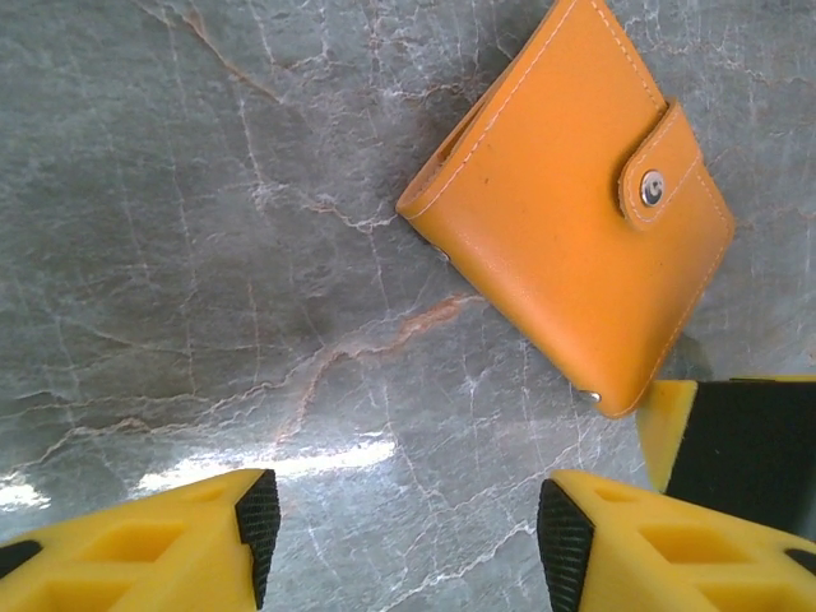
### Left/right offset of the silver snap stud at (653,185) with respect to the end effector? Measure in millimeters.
right 67 millimeters

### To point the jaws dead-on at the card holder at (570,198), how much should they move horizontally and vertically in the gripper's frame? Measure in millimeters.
right 42 millimeters, up 41 millimeters

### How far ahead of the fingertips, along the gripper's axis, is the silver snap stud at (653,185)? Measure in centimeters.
7.1 centimeters

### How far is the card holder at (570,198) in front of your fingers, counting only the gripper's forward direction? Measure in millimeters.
62 millimeters

